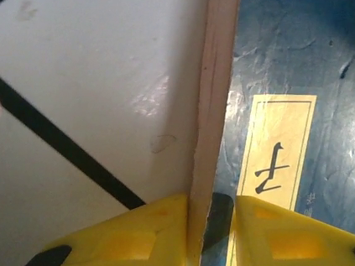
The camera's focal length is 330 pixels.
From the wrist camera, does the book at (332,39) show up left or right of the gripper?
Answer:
right
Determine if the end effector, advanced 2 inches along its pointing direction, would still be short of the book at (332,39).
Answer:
No
